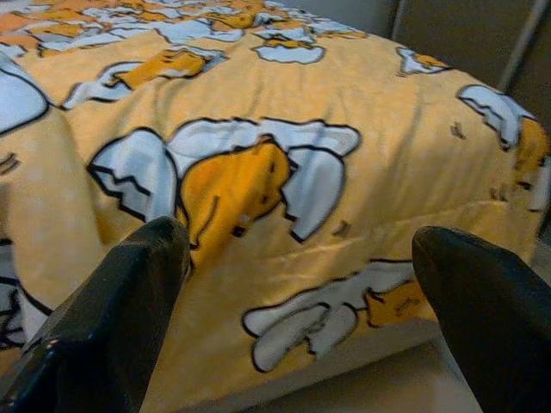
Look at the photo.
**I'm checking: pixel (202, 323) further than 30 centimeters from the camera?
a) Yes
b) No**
a) Yes

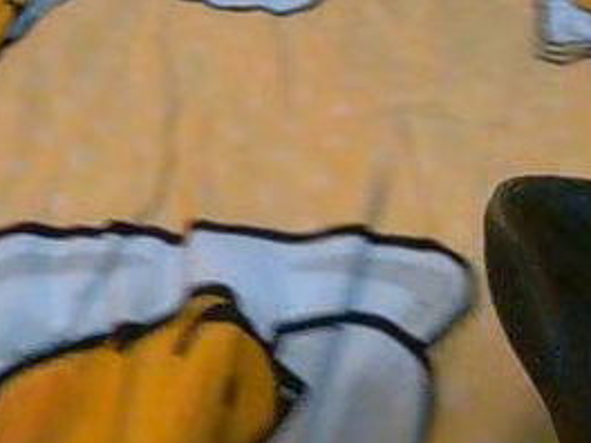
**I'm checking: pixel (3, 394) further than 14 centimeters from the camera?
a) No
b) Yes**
b) Yes

